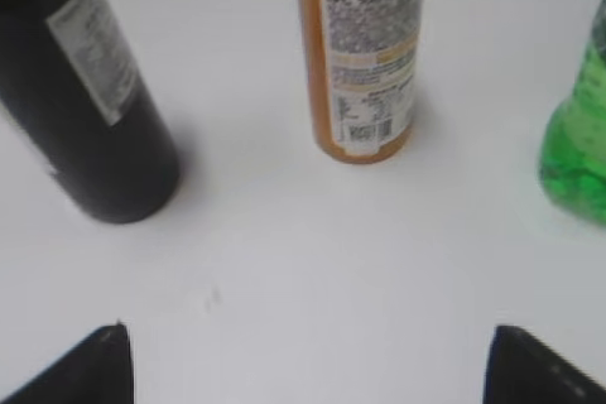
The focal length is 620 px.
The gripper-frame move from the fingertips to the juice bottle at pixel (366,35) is 23 mm right, 52 mm up and 135 mm forward.
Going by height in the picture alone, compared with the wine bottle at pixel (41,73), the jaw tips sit lower.
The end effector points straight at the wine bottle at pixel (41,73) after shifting 86 mm left and 42 mm up.
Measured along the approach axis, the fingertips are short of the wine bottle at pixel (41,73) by 105 mm.
